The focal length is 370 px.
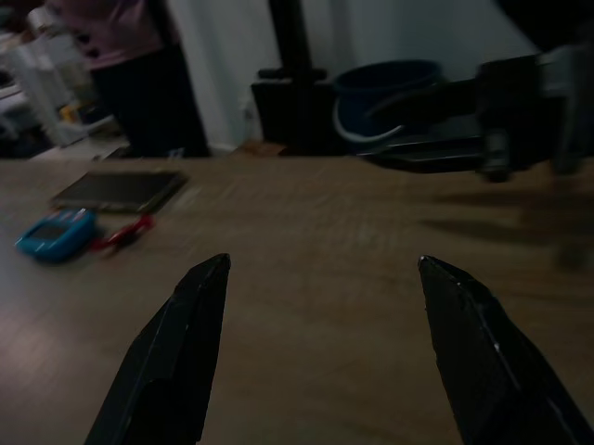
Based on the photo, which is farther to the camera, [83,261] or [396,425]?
[83,261]

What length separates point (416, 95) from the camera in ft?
0.83

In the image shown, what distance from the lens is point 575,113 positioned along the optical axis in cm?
18.9

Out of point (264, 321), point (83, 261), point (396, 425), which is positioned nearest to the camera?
point (396, 425)

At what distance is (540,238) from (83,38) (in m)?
1.03

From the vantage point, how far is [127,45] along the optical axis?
892 mm

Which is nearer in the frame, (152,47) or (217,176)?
(217,176)

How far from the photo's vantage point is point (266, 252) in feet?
0.95

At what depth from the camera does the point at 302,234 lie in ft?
0.98

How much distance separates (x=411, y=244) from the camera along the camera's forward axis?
0.856ft

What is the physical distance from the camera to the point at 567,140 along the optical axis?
19.2cm

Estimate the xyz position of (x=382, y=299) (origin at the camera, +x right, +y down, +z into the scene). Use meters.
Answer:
(0.053, 0.046, 0.229)

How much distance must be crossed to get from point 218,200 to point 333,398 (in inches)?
9.22

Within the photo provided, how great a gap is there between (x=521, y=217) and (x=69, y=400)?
31.1 cm

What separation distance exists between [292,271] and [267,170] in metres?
0.16

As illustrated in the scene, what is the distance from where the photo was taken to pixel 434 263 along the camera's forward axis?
10.1cm

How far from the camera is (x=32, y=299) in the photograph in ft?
1.00

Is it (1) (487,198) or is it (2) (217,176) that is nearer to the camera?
(1) (487,198)

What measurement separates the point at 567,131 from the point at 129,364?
0.22m

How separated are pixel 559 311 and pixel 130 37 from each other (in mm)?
1004

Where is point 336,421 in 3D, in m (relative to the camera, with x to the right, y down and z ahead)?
(0.019, 0.094, 0.177)

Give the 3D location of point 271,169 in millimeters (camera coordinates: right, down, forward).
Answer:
(-27, -59, 400)

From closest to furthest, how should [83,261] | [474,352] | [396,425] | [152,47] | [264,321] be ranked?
1. [474,352]
2. [396,425]
3. [264,321]
4. [83,261]
5. [152,47]
